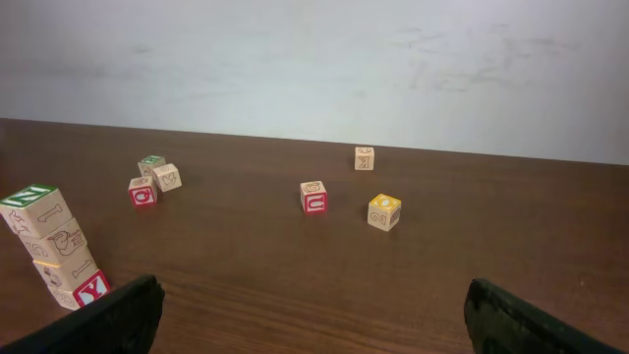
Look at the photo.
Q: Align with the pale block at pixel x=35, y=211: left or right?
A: left
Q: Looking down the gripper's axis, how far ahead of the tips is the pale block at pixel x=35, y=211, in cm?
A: around 13.7 centimeters
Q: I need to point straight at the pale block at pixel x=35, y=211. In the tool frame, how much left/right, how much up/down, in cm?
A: left 21.4 centimeters; down 5.5 centimeters
